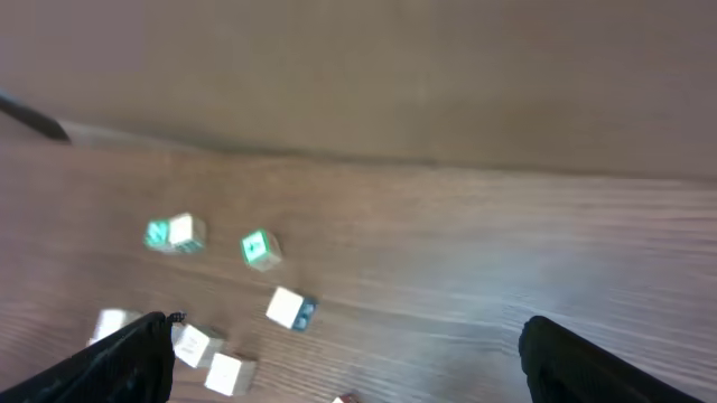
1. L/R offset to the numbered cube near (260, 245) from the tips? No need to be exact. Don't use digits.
Left one hundred two millimetres
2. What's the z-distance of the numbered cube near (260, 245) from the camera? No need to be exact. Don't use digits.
Three hundred eighty-six millimetres
